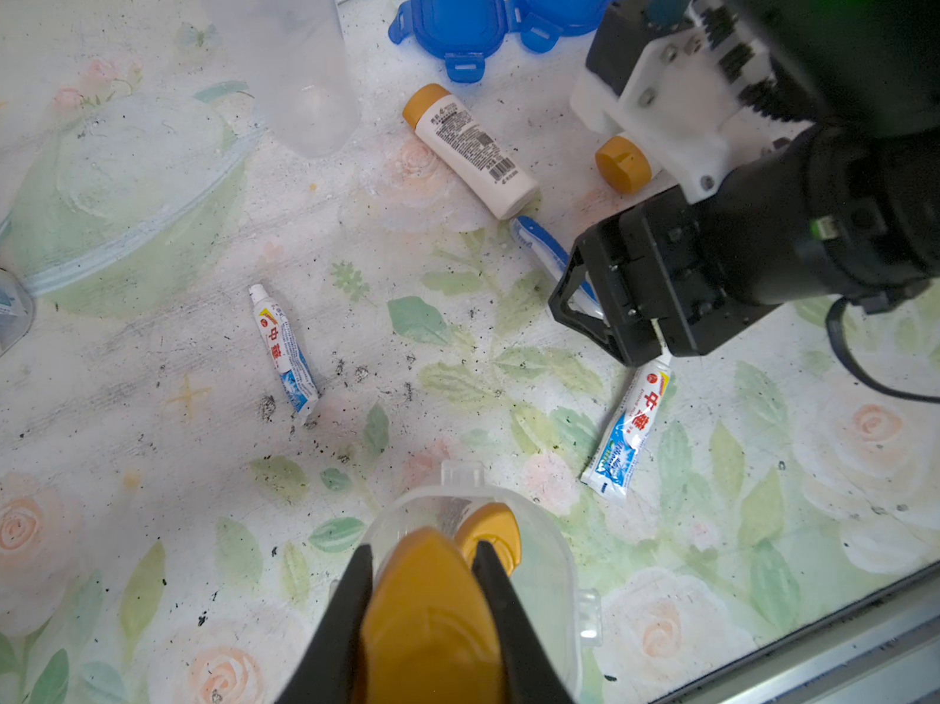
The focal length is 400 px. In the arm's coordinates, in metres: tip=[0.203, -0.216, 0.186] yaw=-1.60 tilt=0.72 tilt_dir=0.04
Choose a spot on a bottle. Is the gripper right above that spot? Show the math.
Bottle: pixel (427, 619)
Where the gripper would land: (427, 568)
Offset right in the picture ~ 0.002 m
Offset up in the picture ~ -0.001 m
Picture right, in the arm's axes = (cos(yaw), sin(yaw)) = (cos(-1.60), sin(-1.60)) = (-0.029, -1.000)
Picture up, in the arm's axes = (-sin(yaw), cos(yaw)) = (1.000, -0.029)
Move = offset right * picture right + offset up * picture up = 0.002 * (-0.029, -1.000) + (-0.001) * (1.000, -0.029) = (-0.001, -0.002) m
Target = tip + move = (0.203, -0.216) + (-0.001, -0.002) = (0.202, -0.218) m
Distance to move = sqrt((-0.001)**2 + (-0.002)**2) = 0.002 m
Lined up (within 0.02 m)? 0.002 < 0.02, so yes
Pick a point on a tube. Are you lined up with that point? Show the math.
Tube: pixel (283, 349)
Where the gripper would land: (427, 568)
Offset right in the picture ~ -0.108 m
Offset up in the picture ~ 0.089 m
Picture right, in the arm's axes = (cos(yaw), sin(yaw)) = (cos(-1.60), sin(-1.60)) = (-0.029, -1.000)
Picture up, in the arm's axes = (-sin(yaw), cos(yaw)) = (1.000, -0.029)
Move = offset right * picture right + offset up * picture up = -0.108 * (-0.029, -1.000) + 0.089 * (1.000, -0.029) = (0.092, 0.105) m
Target = tip + move = (0.203, -0.216) + (0.092, 0.105) = (0.295, -0.111) m
Distance to move = sqrt(0.092**2 + 0.105**2) = 0.140 m
Lined up (within 0.02 m)? 0.140 >= 0.02, so no
